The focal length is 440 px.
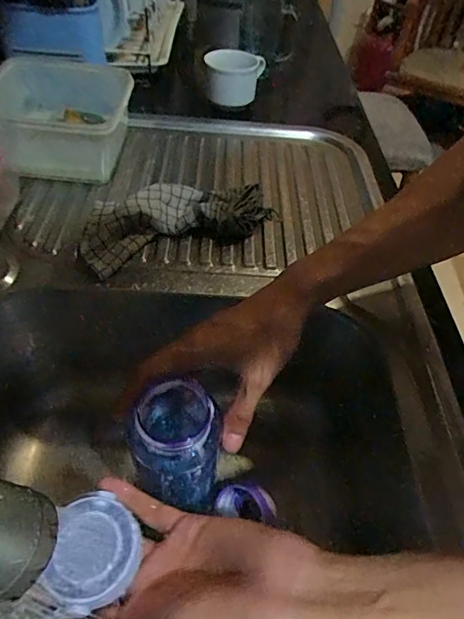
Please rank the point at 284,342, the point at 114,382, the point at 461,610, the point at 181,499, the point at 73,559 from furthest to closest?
the point at 114,382
the point at 181,499
the point at 284,342
the point at 73,559
the point at 461,610

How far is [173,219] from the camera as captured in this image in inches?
19.46

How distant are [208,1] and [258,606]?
1.19m

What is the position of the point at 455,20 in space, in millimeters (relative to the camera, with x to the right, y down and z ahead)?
(977, -1263, 1901)

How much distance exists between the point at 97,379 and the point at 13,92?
1.235 feet

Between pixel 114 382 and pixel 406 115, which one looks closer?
pixel 114 382

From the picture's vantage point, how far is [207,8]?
0.97m

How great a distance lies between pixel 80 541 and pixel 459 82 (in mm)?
2420

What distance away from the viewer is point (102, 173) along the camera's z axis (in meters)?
0.54

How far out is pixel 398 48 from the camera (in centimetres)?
188.3

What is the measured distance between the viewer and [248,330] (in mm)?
360

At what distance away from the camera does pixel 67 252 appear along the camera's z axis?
0.46 m

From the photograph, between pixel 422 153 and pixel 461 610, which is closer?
pixel 461 610

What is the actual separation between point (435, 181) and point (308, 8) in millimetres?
1295

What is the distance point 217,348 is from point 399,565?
0.19 metres

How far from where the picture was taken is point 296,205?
55.0cm

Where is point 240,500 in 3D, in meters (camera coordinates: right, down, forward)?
(0.009, 0.211, 0.480)

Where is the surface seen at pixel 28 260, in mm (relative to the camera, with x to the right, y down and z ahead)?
(-212, -52, 455)

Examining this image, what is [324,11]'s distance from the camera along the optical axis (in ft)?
4.72

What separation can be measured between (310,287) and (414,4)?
2.04m

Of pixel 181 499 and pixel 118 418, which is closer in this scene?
pixel 181 499

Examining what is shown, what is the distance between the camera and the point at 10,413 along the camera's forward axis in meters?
0.50

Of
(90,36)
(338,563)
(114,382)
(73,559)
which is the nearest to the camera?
(338,563)
